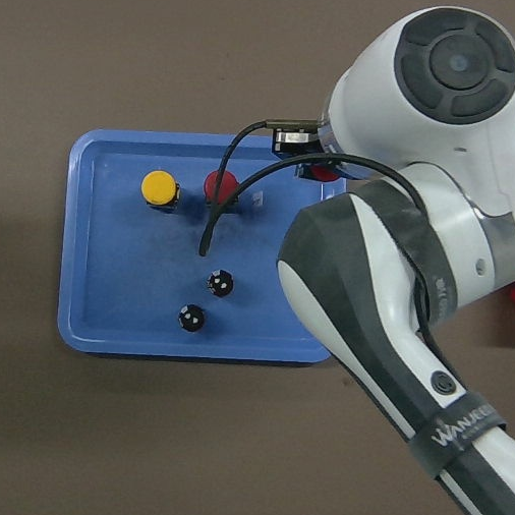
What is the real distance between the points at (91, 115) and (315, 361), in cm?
40.7
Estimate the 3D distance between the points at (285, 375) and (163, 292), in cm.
17.7
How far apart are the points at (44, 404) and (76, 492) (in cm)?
10.8
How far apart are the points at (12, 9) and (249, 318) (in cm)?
49.1
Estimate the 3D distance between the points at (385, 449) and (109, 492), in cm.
32.8
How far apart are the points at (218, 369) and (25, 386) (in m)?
0.23
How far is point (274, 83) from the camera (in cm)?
88.0
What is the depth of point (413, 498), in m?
0.81
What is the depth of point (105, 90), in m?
0.88
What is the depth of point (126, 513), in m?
0.82
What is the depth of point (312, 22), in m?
0.89
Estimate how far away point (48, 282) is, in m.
0.85
